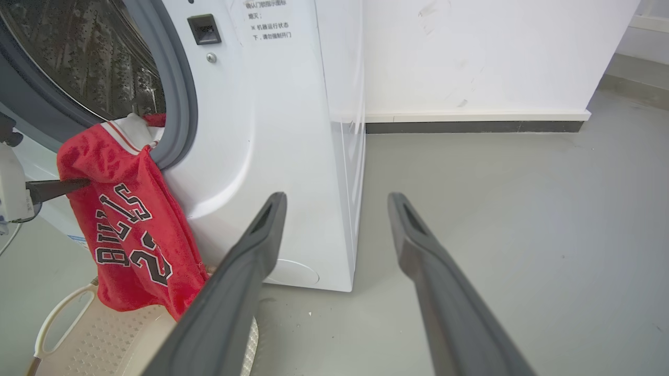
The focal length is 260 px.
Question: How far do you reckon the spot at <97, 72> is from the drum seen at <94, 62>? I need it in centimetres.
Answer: About 2.0 cm apart.

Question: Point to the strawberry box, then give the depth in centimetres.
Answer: I can't spot any strawberry box.

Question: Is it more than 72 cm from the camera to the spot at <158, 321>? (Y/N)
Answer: N

